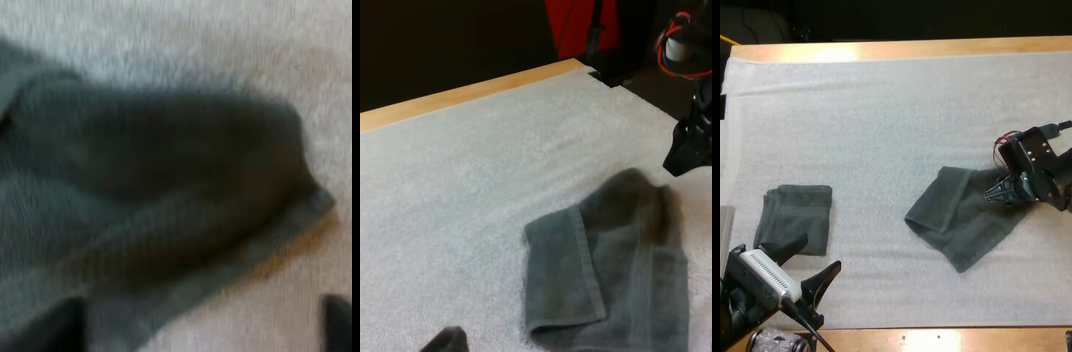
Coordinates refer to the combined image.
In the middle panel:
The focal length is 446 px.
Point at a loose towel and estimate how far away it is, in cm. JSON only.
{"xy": [620, 279], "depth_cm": 47.5}
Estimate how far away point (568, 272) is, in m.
0.470
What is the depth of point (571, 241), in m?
0.499
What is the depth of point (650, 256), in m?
0.504
